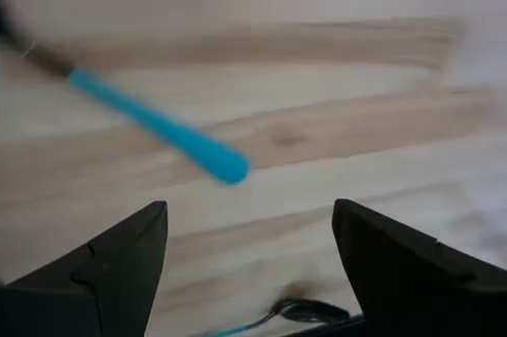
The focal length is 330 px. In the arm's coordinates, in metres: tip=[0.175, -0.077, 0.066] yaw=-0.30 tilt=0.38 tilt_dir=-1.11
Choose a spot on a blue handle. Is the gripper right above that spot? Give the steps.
Blue handle: at (163, 126)
Going straight down, the gripper lands at: (197, 102)
Offset right in the picture ≈ -0.019 m
Offset up in the picture ≈ -0.012 m
Picture right, in the arm's axes = (cos(yaw), sin(yaw)) = (cos(-0.30), sin(-0.30)) = (0.955, -0.296)
Picture up, in the arm's axes = (-sin(yaw), cos(yaw)) = (0.296, 0.955)
Move = offset right · picture right + offset up · picture up = -0.019 · (0.955, -0.296) + (-0.012) · (0.296, 0.955) = (-0.022, -0.006) m
Goal = tip + move = (0.175, -0.077) + (-0.022, -0.006) = (0.153, -0.083) m
Length of the move = √((-0.022)² + (-0.006)²) = 0.023 m
Lined up (within 0.02 m)? 0.023 ≥ 0.02, so no
